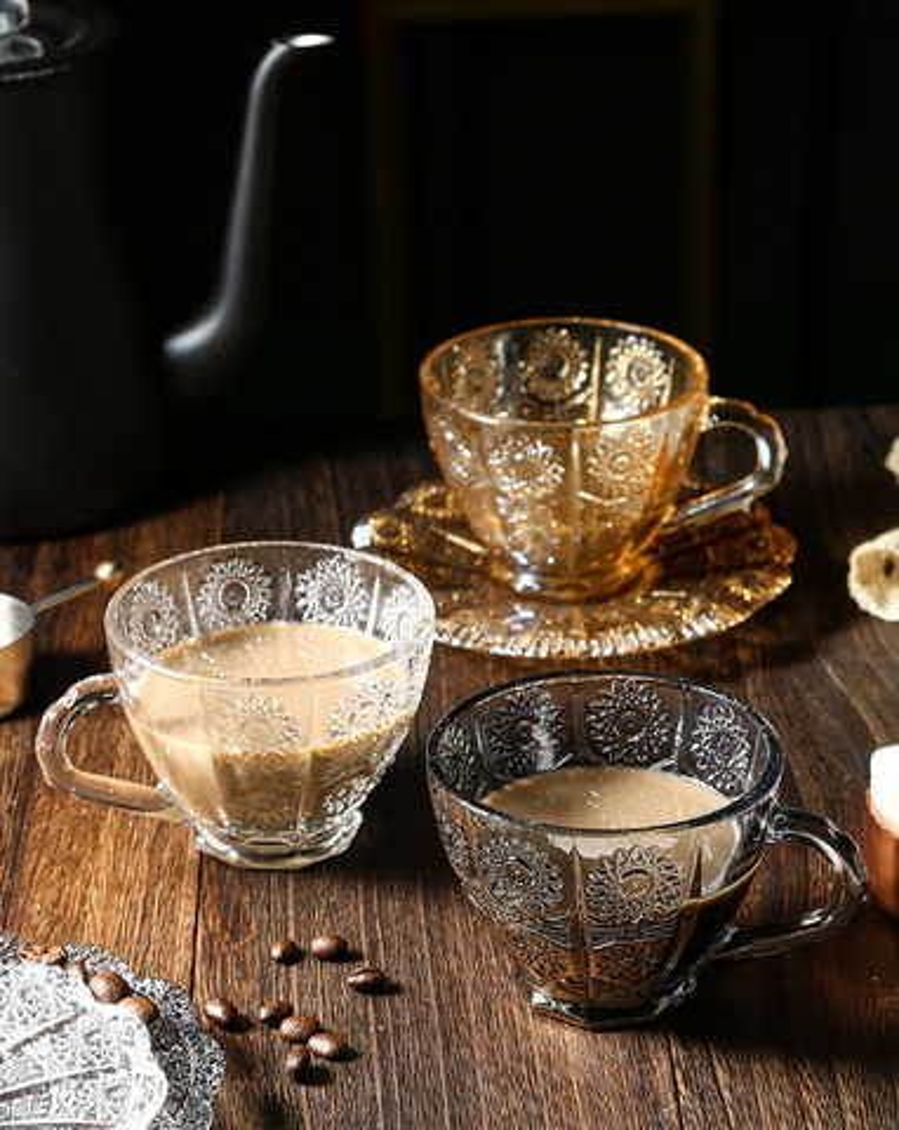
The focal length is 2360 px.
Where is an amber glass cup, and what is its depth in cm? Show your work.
Position in the image: (580, 446)
Edge pixels: (429, 427), (777, 469)
Span in the image = sqrt((777 - 429)**2 + (469 - 427)**2) = 351 px
Actual span ~ 11.2 cm
Distance from the camera = focal length * actual span / span in the image = 2360 * 11.2 / 351 = 75.3 cm
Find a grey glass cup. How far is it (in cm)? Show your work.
Position in the image: (624, 879)
Edge pixels: (427, 756), (841, 926)
Span in the image = sqrt((841 - 427)**2 + (926 - 756)**2) = 448 px
Actual span ~ 10.5 cm
Distance from the camera = focal length * actual span / span in the image = 2360 * 10.5 / 448 = 55.3 cm
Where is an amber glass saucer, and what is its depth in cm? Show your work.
Position in the image: (589, 627)
Edge pixels: (354, 542), (782, 589)
Span in the image = sqrt((782 - 354)**2 + (589 - 542)**2) = 431 px
Actual span ~ 13.9 cm
Distance from the camera = focal length * actual span / span in the image = 2360 * 13.9 / 431 = 76.1 cm
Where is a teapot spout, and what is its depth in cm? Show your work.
Position in the image: (243, 243)
Edge pixels: (201, 399), (290, 36)
Span in the image = sqrt((290 - 201)**2 + (399 - 36)**2) = 374 px
Actual span ~ 13.0 cm
Distance from the camera = focal length * actual span / span in the image = 2360 * 13.0 / 374 = 82.0 cm
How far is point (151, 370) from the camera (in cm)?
82.0
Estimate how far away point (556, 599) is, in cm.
75.7
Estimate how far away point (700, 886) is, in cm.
54.4
